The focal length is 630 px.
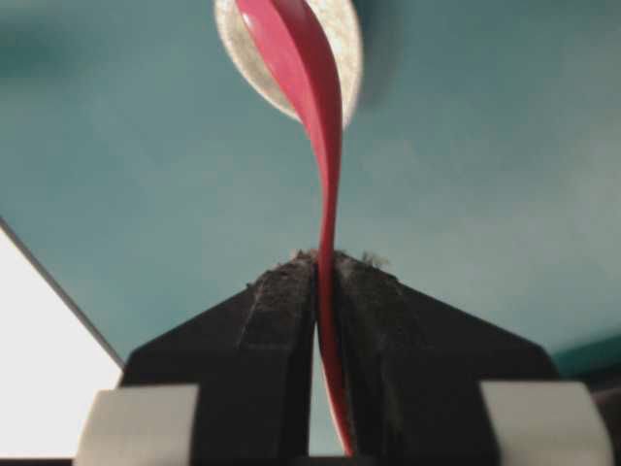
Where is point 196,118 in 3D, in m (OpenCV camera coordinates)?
(-0.062, -0.070, 0.354)

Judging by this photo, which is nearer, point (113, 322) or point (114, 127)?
point (114, 127)

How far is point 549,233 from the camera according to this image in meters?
0.348

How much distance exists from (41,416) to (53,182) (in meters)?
0.221

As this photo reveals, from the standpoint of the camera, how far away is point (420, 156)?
0.342 metres

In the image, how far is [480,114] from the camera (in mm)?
324

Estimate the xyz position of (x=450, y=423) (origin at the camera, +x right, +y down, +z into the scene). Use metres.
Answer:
(0.017, 0.021, 0.074)

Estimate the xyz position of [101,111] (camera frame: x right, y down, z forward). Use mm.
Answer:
(-118, -76, 363)

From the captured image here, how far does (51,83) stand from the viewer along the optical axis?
359 millimetres

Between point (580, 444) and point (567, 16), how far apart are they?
0.273 m

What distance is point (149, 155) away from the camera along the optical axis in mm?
372

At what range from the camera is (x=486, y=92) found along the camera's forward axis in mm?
318

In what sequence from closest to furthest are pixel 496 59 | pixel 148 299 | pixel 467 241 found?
pixel 496 59 < pixel 467 241 < pixel 148 299

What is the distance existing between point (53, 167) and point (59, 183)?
11mm

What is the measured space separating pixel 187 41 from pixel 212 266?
14.0cm

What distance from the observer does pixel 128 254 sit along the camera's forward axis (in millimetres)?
411

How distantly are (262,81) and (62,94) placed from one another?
0.126 metres

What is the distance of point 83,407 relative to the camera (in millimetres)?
494

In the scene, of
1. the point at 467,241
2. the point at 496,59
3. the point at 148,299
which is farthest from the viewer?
the point at 148,299

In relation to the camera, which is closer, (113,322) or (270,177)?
(270,177)

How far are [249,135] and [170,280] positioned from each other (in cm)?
11.9

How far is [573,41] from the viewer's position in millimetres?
298
